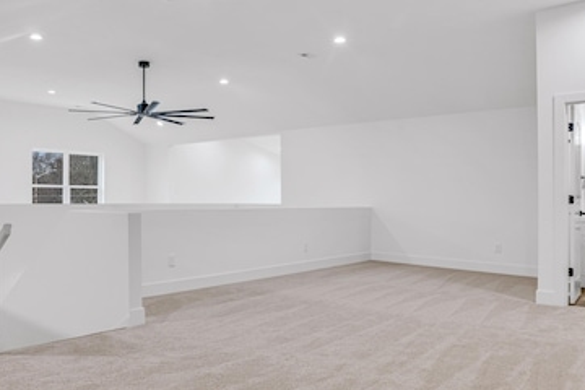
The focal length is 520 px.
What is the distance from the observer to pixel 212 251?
6.04 metres

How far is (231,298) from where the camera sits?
5.33 m

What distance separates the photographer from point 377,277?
23.7 feet

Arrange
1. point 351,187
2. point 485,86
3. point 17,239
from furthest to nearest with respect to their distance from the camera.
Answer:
point 351,187, point 485,86, point 17,239

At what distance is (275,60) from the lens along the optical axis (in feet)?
24.3

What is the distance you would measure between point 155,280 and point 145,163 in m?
7.83

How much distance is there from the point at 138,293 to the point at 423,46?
4.62m

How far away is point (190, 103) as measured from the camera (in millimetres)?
9695

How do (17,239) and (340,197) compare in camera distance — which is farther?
(340,197)

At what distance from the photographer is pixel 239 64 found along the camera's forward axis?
298 inches

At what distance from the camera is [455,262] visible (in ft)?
27.5

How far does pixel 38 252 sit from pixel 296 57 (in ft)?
14.2

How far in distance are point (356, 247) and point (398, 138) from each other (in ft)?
6.36

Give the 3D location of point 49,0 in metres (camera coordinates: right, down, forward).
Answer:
(-1.96, -1.56, 4.04)

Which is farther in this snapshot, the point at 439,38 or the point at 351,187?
the point at 351,187

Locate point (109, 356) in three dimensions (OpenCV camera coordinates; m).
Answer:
(-1.19, 1.06, 3.24)

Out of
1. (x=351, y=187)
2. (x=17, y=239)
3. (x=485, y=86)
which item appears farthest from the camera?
(x=351, y=187)

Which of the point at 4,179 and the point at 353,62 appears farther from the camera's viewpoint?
the point at 4,179

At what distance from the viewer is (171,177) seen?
12391 millimetres

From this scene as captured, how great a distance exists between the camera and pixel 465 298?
5.82 meters

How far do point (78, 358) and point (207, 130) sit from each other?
327 inches

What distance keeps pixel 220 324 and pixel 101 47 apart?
4405mm

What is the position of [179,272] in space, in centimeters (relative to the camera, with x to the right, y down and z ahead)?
(-126, 86, 565)
